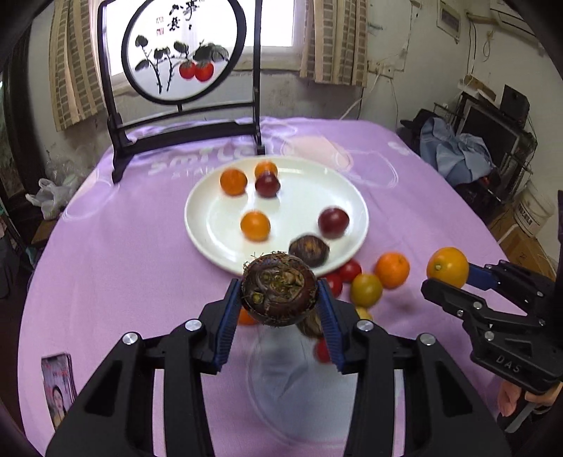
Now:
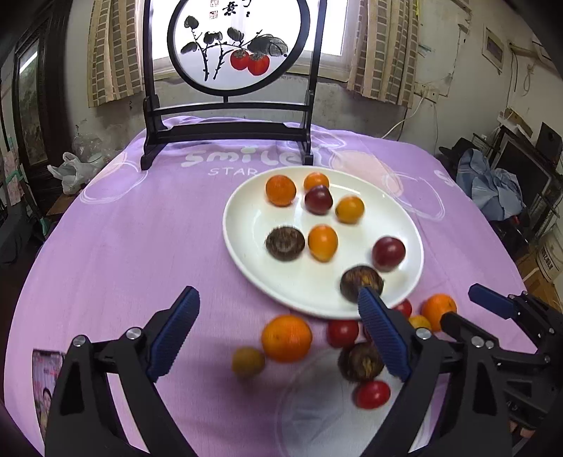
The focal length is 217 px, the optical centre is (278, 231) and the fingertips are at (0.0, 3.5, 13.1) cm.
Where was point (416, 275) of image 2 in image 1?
[360, 237]
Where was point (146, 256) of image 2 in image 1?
[127, 257]
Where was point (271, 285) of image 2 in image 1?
[228, 261]
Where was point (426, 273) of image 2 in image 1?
[377, 236]
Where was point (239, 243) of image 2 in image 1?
[200, 231]
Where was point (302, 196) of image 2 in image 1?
[252, 184]
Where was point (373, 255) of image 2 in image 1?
[319, 225]
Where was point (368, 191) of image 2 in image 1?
[313, 169]
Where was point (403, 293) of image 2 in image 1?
[348, 253]
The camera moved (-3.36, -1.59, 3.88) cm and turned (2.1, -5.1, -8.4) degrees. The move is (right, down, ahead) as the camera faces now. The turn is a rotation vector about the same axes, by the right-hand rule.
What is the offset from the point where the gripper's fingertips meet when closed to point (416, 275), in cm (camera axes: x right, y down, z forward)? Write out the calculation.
In image 1: (360, 237)
Lens distortion: too large to triangulate
Depth by eye ≈ 20.2 cm
Right of the camera ≈ 15.3 cm
Down from the camera ≈ 4.9 cm
From the fingertips = (right, down, depth) - fingertips = (15.3, 4.9, 20.2) - (0.0, 3.5, 13.1) = (15.3, 1.4, 7.1) cm
Would the fingertips close on that exact spot? no
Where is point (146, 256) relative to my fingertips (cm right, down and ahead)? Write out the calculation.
In image 1: (127, 257)
Lens distortion: too large to triangulate
Depth by eye ≈ 23.0 cm
Right of the camera ≈ -16.1 cm
Down from the camera ≈ 3.1 cm
From the fingertips = (right, down, depth) - fingertips = (-16.1, 3.1, 23.0) - (0.0, 3.5, 13.1) = (-16.1, -0.4, 9.9) cm
Would the fingertips close on that exact spot? no
